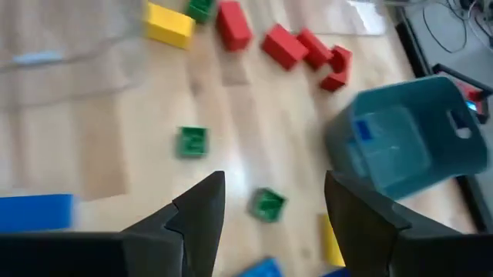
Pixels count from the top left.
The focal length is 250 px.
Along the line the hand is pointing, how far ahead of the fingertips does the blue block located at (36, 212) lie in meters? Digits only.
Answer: 0.096
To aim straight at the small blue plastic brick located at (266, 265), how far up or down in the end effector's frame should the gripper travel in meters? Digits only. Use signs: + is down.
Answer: 0.171
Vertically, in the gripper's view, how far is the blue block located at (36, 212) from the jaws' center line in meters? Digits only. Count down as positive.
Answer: 0.088
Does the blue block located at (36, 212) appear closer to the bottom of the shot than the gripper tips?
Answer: yes
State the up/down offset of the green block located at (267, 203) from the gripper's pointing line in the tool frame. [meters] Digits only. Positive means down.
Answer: 0.119
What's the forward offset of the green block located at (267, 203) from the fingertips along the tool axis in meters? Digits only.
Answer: 0.157
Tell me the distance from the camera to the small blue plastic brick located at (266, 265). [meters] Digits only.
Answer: 0.276
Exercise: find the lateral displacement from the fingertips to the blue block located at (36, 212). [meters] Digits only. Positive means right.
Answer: -0.209
